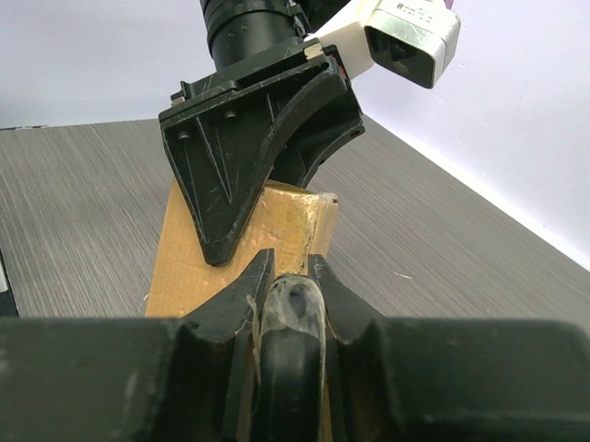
**Question:** The spot at pixel (14, 384) is it farther from camera than the spot at pixel (299, 166)? (yes/no)
**Answer:** No

**Question:** camera to the spot at pixel (238, 72) distance pls
**Answer:** 18.6 centimeters

**Question:** Which lies at a shorter distance from the camera: the spot at pixel (161, 314) or the spot at pixel (516, 184)?
**Answer:** The spot at pixel (161, 314)

**Question:** From where this photo was taken, how far away is the spot at pixel (249, 235)?
**Answer:** 19.9 centimeters

**Question:** How much distance separates the camera from the spot at pixel (64, 159)?
**Answer:** 44.7 centimeters

